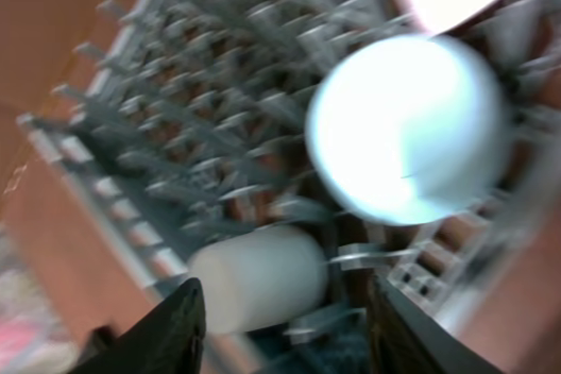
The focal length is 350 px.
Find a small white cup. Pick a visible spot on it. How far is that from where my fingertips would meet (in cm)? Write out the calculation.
Where the fingertips would meet: at (277, 307), depth ≈ 9.5 cm
Small white cup: at (258, 269), depth ≈ 22.1 cm
Ahead = object depth − fingertip depth = 22.1 − 9.5 = 12.6 cm
Right of the fingertips ≈ -1.2 cm
Down from the fingertips ≈ 2.1 cm
Total distance = √(ahead² + right² + down²) = √(12.6² + (-1.2)² + 2.1²) = 12.8 cm
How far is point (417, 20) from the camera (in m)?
0.20
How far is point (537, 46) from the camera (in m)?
0.24
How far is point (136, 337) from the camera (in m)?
0.06
